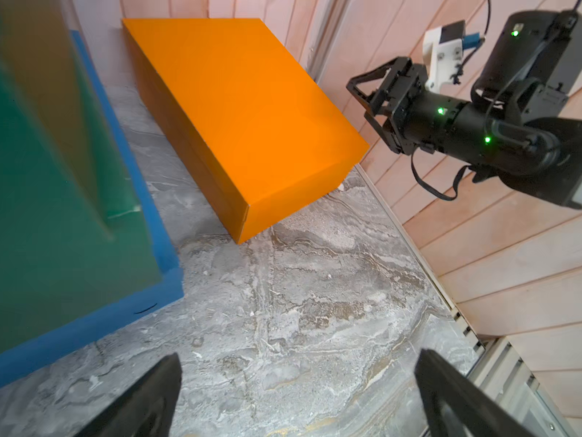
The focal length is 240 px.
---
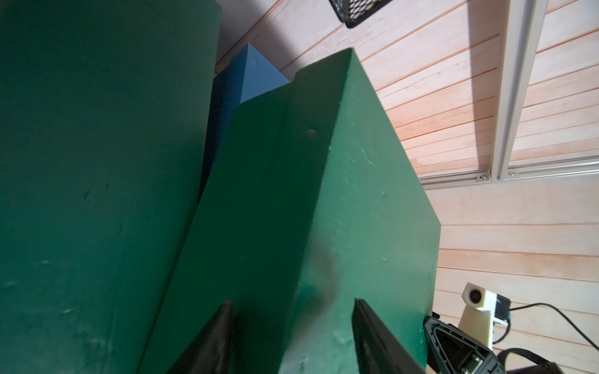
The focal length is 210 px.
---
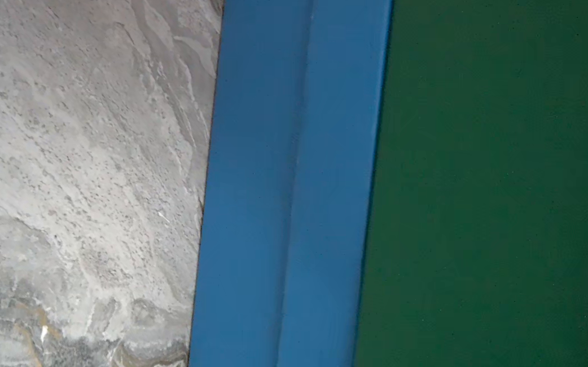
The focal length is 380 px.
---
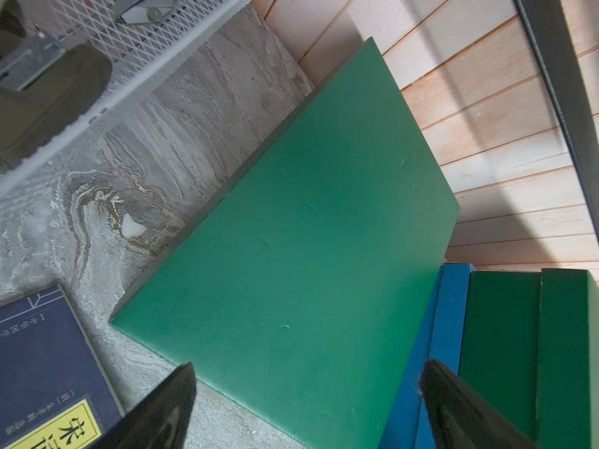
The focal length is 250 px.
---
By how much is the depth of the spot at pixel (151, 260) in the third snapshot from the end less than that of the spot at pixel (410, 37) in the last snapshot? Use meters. 0.137
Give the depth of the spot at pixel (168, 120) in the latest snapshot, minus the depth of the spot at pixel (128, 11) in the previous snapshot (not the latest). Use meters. 0.066
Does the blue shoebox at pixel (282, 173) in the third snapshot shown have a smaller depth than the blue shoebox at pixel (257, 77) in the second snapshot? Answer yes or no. Yes.
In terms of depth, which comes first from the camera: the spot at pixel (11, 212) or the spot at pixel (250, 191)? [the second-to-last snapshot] spot at pixel (11, 212)
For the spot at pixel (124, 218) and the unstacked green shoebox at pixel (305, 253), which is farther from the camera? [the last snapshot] spot at pixel (124, 218)
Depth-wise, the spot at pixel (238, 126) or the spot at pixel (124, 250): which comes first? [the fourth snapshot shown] spot at pixel (124, 250)
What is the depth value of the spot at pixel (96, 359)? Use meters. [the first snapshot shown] 0.275
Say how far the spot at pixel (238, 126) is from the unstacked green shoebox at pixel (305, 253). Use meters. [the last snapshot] 0.195
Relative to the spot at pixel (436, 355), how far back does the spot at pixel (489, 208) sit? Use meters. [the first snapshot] 0.351
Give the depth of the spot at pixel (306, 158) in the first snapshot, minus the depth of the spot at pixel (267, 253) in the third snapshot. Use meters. 0.146
